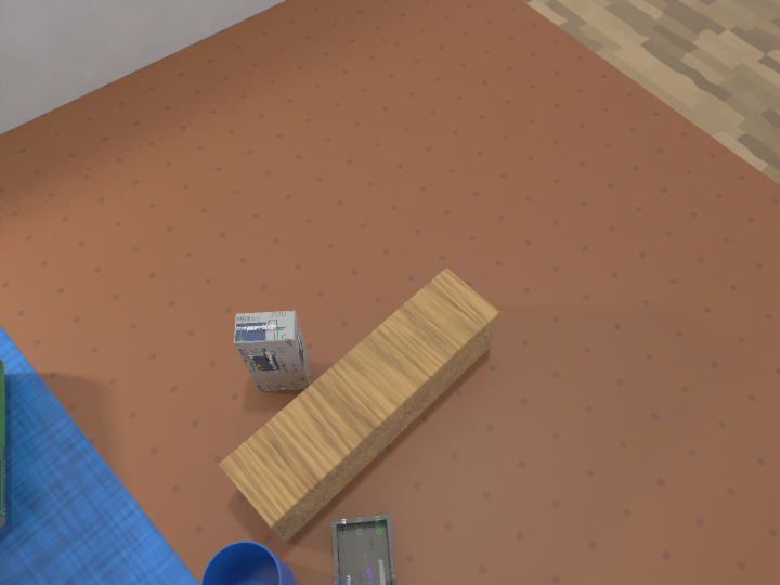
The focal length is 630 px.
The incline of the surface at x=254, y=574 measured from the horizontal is 0°.
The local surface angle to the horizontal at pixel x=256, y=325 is 0°.
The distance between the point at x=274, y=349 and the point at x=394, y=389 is 0.089 meters.
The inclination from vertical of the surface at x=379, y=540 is 90°.
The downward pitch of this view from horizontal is 60°.
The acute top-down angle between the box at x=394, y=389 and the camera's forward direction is 47°.
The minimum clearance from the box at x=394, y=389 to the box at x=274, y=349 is 0.021 meters.
